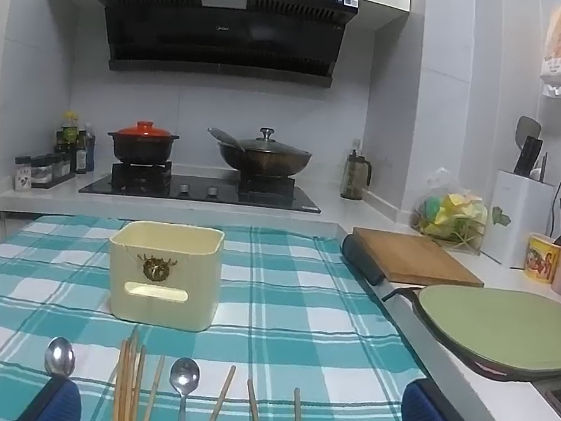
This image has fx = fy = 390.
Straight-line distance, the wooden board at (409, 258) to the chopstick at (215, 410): 541 mm.
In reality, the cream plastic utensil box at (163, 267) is 164 mm wide.
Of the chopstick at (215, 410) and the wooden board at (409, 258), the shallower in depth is the chopstick.
